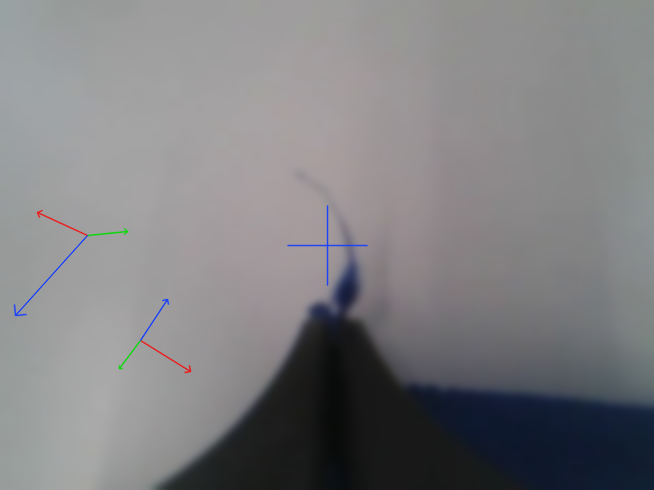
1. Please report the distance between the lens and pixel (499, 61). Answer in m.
0.196m
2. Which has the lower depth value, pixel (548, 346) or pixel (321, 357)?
Pixel (321, 357)
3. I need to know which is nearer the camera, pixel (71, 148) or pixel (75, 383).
Pixel (75, 383)
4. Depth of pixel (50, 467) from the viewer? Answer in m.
0.134m
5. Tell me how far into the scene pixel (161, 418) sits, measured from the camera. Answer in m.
0.141m
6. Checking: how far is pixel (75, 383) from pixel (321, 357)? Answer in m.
0.086m
